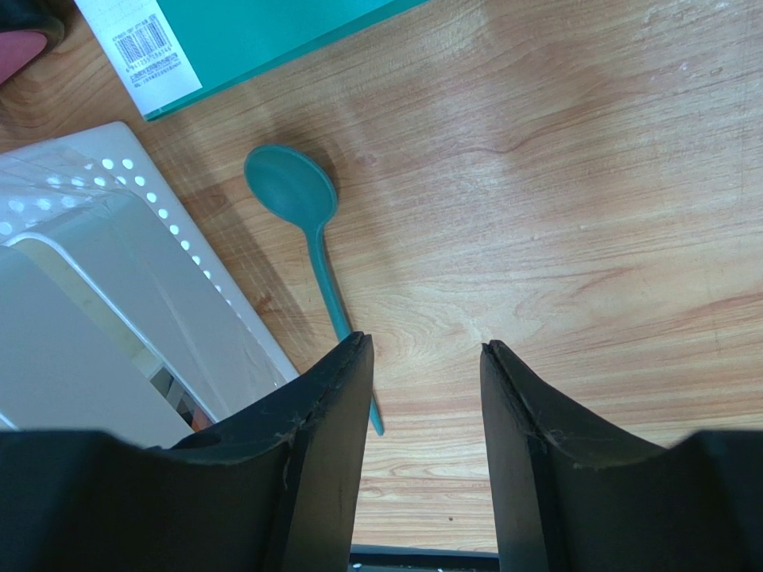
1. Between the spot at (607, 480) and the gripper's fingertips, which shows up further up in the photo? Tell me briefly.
In the photo, the gripper's fingertips appear further up.
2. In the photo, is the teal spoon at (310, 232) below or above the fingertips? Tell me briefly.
The teal spoon at (310, 232) appears above the fingertips in the photo.
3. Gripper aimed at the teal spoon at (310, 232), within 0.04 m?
nope
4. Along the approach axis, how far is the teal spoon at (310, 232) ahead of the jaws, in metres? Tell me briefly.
Around 0.091 m to go.
